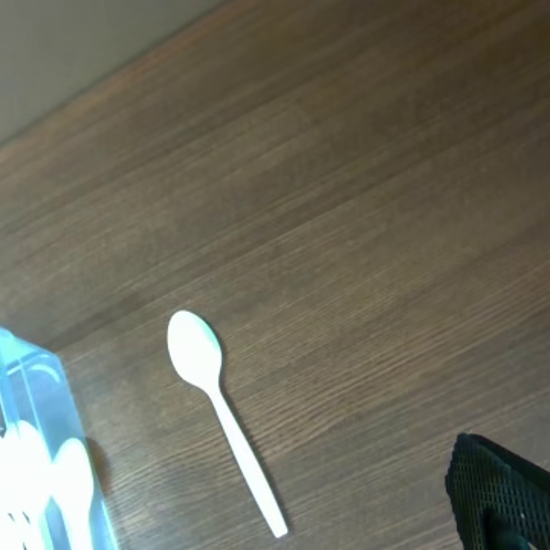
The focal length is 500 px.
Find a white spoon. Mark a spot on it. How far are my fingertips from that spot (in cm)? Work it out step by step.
Where the fingertips would meet: pixel (206, 455), depth ≈ 9.5 cm
White spoon: pixel (71, 465), depth ≈ 35.8 cm
Forward = object depth - fingertip depth = 35.8 - 9.5 = 26.3 cm
Right of the fingertips ≈ -9.9 cm
Down from the fingertips ≈ 10.4 cm
Straight-line distance = √(forward² + right² + down²) = √(26.3² + (-9.9)² + 10.4²) = 30.0 cm
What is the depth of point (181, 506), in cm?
33.6
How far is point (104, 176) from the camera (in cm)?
45.5
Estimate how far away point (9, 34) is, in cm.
42.3
